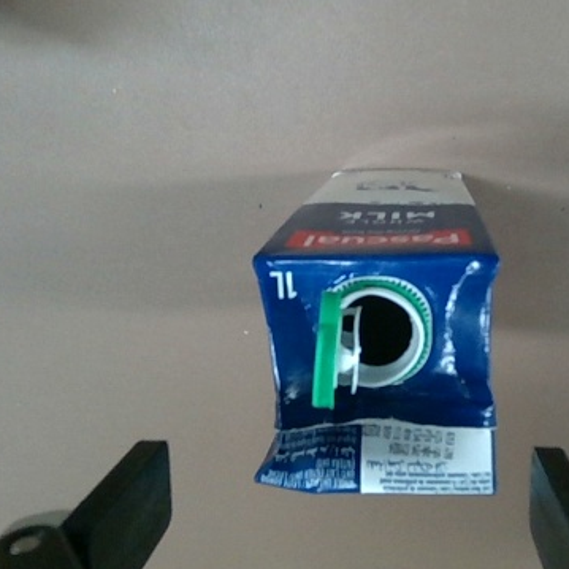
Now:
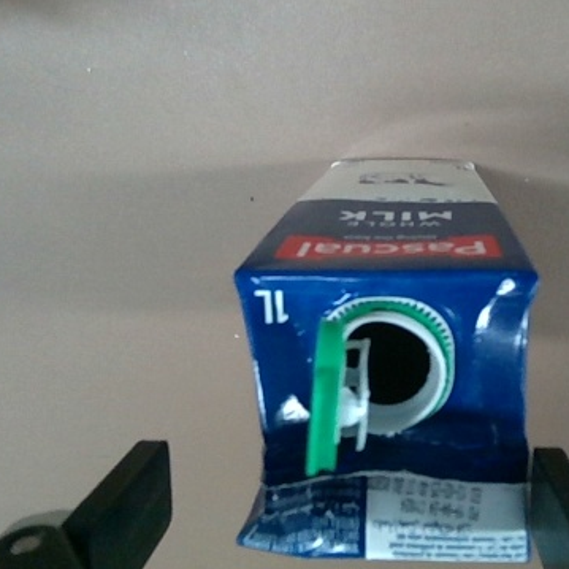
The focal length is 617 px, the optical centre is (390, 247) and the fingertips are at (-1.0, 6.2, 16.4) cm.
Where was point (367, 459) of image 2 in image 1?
[361, 409]
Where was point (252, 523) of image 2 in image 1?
[267, 463]
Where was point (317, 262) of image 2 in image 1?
[320, 250]
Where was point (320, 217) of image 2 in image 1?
[323, 217]
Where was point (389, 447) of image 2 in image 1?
[378, 399]
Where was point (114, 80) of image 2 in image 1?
[137, 99]
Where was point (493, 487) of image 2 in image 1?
[464, 431]
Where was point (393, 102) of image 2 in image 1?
[388, 118]
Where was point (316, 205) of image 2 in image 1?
[319, 207]
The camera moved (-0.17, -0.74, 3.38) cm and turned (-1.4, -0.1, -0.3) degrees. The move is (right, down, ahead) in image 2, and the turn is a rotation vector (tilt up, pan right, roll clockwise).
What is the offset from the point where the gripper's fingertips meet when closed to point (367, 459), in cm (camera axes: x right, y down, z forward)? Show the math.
Same point in image 1: (361, 409)
Lens distortion: small
Corrected for the turn = (361, 409) rotated by (1.4, 0.1, 0.3) degrees = (361, 393)
Shift in y = 393 − 459 = -66 px
Pixels from centre = 393 − 247 = 146 px
Depth = (focal length × move down − pixels from centre × move ahead) / shift = (617 × (-0.74) − 146 × 3.38) / (-66) = (-456.58 − 493.48) / (-66) = -950.06 / (-66) = 14.4 cm
Right of the camera = (x − centre x) × depth / focal length = (367 − 390) × 14.4 / 617 = -0.5 cm
Down from the camera = (y − centre y) × depth / focal length = (459 − 247) × 14.4 / 617 = 4.9 cm
Offset = (right, down, depth) − fingertips = (-0.5, 4.9, 14.4) − (-1.0, 6.2, 16.4) = (0.5, -1.3, -2.0) cm
Between the fingers? maybe
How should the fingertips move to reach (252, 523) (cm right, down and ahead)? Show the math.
Same point in image 1: (267, 463)
Lens distortion: small
Corrected for the turn = (267, 463) rotated by (1.4, 0.1, 0.3) degrees = (268, 446)
Shift in y = 446 − 523 = -77 px
Pixels from centre = 446 − 247 = 199 px
Depth = (focal length × move down − pixels from centre × move ahead) / shift = (617 × (-0.74) − 199 × 3.38) / (-77) = (-456.58 − 672.62) / (-77) = -1129.2 / (-77) = 14.7 cm
Right of the camera = (x − centre x) × depth / focal length = (252 − 390) × 14.7 / 617 = -3.3 cm
Down from the camera = (y − centre y) × depth / focal length = (523 − 247) × 14.7 / 617 = 6.6 cm
Offset = (right, down, depth) − fingertips = (-3.3, 6.6, 14.7) − (-1.0, 6.2, 16.4) = (-2.3, 0.4, -1.7) cm
Between the fingers? maybe
